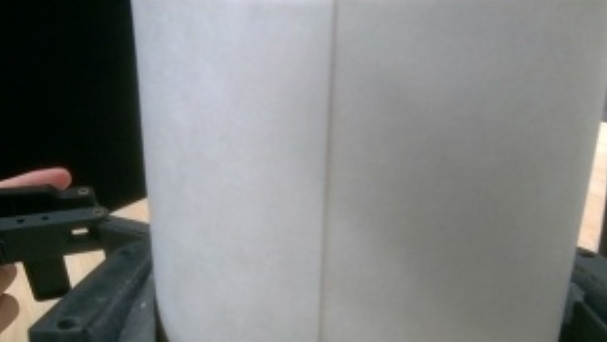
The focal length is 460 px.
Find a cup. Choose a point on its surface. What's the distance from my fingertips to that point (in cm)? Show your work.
Where the fingertips would meet: pixel (341, 256), depth ≈ 11.2 cm
Cup: pixel (380, 231), depth ≈ 5.1 cm
Forward = object depth − fingertip depth = 5.1 − 11.2 = -6.1 cm
Right of the fingertips ≈ 0.0 cm
Down from the fingertips ≈ -0.6 cm
Total distance = √(forward² + right² + down²) = √((-6.1)² + 0.0² + (-0.6)²) = 6.1 cm
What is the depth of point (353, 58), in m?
0.044
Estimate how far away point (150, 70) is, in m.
0.057
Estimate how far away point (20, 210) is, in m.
0.213
